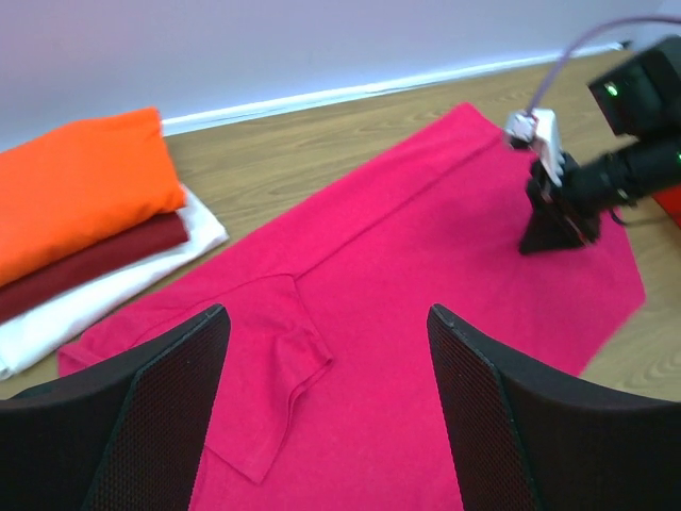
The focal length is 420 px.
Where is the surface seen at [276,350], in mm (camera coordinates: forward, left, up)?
(436, 70, -94)

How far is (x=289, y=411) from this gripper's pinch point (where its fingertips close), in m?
0.291

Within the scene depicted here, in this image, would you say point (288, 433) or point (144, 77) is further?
point (144, 77)

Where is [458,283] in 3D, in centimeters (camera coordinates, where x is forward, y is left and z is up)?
(49.9, -13.8, -2.8)

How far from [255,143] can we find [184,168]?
104 millimetres

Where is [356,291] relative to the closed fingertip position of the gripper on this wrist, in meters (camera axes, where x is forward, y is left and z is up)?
(0.333, -0.022, -0.016)

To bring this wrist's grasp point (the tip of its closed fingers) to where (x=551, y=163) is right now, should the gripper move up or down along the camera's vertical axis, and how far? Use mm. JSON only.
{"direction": "up", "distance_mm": 118}

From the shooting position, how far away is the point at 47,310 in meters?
0.410

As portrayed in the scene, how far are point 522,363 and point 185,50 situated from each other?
0.579 m

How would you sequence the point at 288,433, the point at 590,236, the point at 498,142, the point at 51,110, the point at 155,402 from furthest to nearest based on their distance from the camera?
the point at 498,142
the point at 51,110
the point at 590,236
the point at 288,433
the point at 155,402

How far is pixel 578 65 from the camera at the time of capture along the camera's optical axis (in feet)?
2.479

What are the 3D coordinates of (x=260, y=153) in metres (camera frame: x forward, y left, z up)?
(0.580, 0.116, 0.149)

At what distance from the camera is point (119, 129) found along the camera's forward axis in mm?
477

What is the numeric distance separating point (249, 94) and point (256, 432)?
0.470 m

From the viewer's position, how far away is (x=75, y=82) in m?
0.513

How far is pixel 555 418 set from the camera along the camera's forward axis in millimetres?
59

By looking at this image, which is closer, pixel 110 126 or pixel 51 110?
pixel 110 126

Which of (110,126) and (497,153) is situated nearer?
(110,126)

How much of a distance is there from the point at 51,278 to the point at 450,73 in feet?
2.135

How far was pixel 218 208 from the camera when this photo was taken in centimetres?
52.9

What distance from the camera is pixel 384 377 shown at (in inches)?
17.15

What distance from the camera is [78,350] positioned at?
0.423 m

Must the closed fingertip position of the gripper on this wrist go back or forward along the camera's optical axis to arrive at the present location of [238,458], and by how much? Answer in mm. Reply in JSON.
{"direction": "forward", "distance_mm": 232}

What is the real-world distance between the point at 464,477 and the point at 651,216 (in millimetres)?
640

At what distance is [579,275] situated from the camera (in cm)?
52.4

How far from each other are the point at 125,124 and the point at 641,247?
677 mm

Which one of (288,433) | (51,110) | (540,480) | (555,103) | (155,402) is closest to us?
(540,480)
